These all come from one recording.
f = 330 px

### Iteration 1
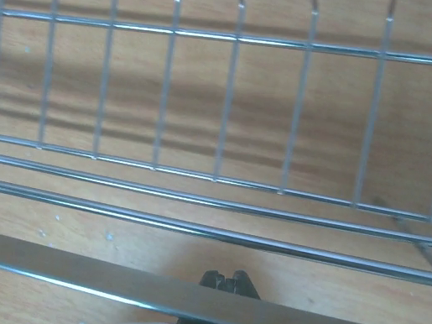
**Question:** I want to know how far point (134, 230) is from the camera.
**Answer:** Around 182 millimeters.


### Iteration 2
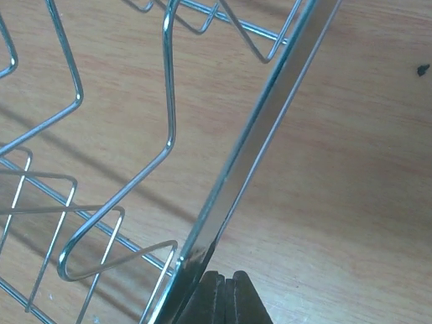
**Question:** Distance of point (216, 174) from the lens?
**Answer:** Around 168 millimeters.

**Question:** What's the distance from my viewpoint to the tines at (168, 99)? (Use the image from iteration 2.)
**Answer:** Around 175 millimeters.

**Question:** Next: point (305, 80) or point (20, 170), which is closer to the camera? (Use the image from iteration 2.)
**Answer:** Point (305, 80).

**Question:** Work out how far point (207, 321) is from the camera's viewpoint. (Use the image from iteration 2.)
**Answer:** Around 63 millimeters.

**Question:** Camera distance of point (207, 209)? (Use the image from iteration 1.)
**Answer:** Around 175 millimeters.

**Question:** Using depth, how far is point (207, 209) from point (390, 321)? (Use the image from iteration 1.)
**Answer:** Around 106 millimeters.

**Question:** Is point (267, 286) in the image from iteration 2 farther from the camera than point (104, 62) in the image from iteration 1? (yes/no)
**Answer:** No.

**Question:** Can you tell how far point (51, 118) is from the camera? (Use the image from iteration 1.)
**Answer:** Around 192 millimeters.

